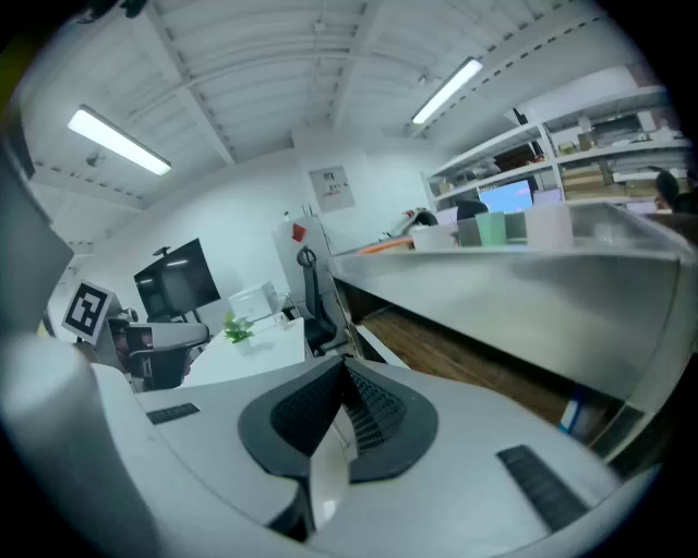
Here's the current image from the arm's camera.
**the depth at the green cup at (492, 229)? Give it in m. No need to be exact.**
The depth is 0.26 metres.

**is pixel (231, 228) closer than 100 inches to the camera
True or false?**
true

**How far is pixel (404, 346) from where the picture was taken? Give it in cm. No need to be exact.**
Depth: 46 centimetres.

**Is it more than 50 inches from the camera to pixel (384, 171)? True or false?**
true

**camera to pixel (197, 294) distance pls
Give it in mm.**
Roughly 1438 millimetres.

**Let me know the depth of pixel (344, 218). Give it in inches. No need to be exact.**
Roughly 81 inches from the viewpoint.

